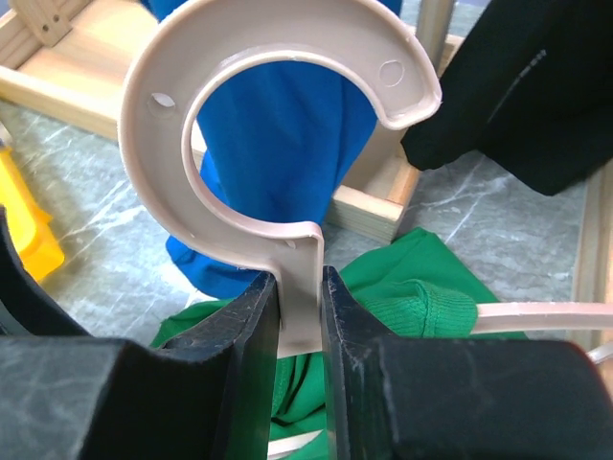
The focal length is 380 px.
1. If I'm looking through this camera, how far away is the spot at pixel (114, 109)? Round it.
40 cm
2. Could you estimate how far the hook at (251, 52) is from the camera? Round it.
8 cm
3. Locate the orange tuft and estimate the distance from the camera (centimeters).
I can't find the orange tuft in this picture.
4. Tell me the distance from the camera to the spot at pixel (249, 224). Round it.
11 cm
